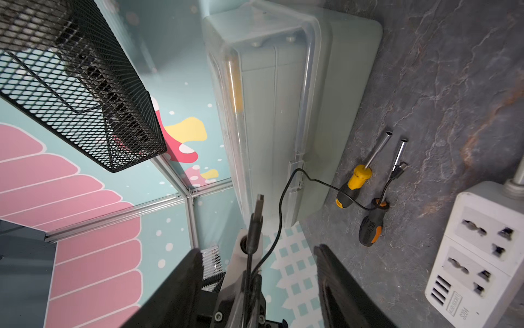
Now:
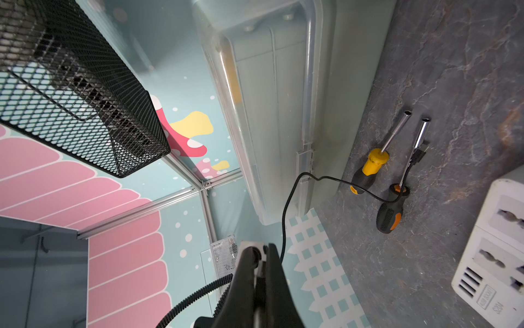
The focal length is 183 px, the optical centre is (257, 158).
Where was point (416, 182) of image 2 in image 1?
[395, 197]
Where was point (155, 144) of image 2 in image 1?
[153, 142]
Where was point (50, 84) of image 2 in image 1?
[64, 70]
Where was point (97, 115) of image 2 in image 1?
[102, 105]
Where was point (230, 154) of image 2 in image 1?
[220, 163]
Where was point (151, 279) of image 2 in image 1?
[124, 290]
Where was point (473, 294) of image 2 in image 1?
[443, 302]
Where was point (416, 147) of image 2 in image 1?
[395, 164]
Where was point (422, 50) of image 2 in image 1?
[401, 81]
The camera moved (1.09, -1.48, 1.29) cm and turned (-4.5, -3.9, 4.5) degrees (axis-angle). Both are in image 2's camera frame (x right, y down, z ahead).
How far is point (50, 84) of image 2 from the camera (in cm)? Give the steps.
Same point in image 1: (64, 70)
Lens distortion: small, but non-square pixels can throw off triangulation
Depth ≈ 16.2 cm
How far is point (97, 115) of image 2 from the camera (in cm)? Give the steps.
Same point in image 1: (102, 105)
Lens distortion: small
Without the rotation = (102, 105) rotated by (4.5, 3.9, -4.5) degrees = (115, 104)
Disparity in x = 115 − 97 = 18 px
Pixels from centre = 115 − 257 = -142 px
Depth = (focal length × move right − pixels from centre × move ahead) / disparity = (183 × 1.09 − (-142) × 1.29) / 18 = (199.47 − (-183.18)) / 18 = 382.65 / 18 = 21.3 cm
